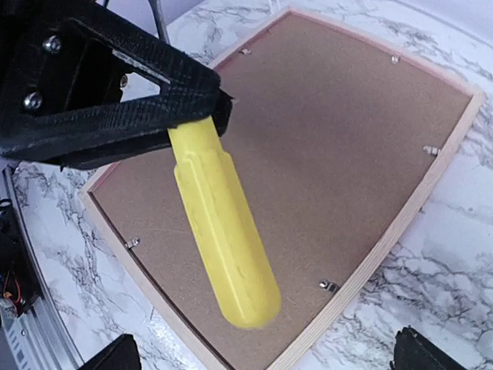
Suppose two grippers wait at opposite side edges of the image. Which one, left or right, has the longer reach to the small metal clip @ column 328, row 285?

Left.

With the camera turned upside down around its lens axis, which side of the small metal clip @ column 328, row 285 would the yellow-handled screwdriver @ column 205, row 200 be on, left or right?

Right.

Is it correct to say that the small metal clip @ column 328, row 285 sits nearer to the camera than the yellow-handled screwdriver @ column 205, row 200?

No.

